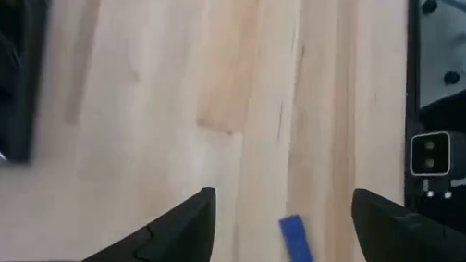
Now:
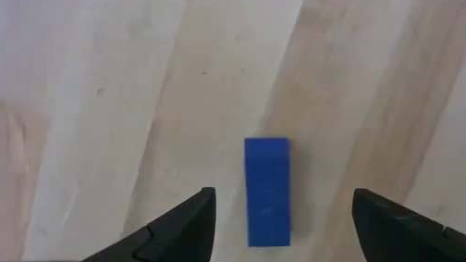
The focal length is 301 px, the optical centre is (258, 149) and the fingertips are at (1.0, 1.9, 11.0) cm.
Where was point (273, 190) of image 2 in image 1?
[299, 242]
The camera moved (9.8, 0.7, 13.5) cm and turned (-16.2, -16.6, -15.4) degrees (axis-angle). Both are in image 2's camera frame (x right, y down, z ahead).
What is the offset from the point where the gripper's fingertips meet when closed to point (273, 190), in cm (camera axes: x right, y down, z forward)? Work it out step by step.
In image 1: (299, 242)
Lens distortion: small
With the camera's turn undone = (299, 242) rotated by (16.2, 16.6, 15.4) degrees = (373, 177)
Shift in x = 373 - 273 = 100 px
Pixels from centre = 373 - 258 = 115 px
Depth = (focal length * move right - pixels from centre * move ahead) / shift = (301 * 9.8 - 115 * 13.5) / 100 = (2949.8 - 1552.5) / 100 = 1397.3 / 100 = 14.0 cm
Right of the camera = (x - centre x) * depth / focal length = (273 - 258) * 14.0 / 301 = 0.7 cm
Down from the camera = (y - centre y) * depth / focal length = (190 - 149) * 14.0 / 301 = 1.9 cm
Offset = (right, down, depth) - fingertips = (0.7, 1.9, 14.0) - (1.0, 1.9, 11.0) = (-0.3, 0.0, 3.0) cm
Between the fingers? no
